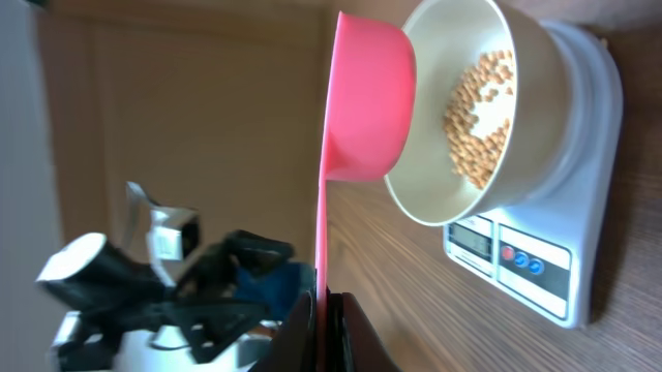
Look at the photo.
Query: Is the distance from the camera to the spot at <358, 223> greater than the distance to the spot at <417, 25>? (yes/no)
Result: Yes.
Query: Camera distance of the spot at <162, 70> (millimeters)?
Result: Approx. 908 millimetres.
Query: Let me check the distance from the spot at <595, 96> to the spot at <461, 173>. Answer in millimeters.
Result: Approx. 110 millimetres.
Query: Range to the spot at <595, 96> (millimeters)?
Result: Approx. 205 millimetres.
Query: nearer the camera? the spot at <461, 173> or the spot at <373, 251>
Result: The spot at <461, 173>.
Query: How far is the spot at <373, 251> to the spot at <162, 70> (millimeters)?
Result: Approx. 751 millimetres.
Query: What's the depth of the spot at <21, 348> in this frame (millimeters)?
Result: Approx. 1064 millimetres.
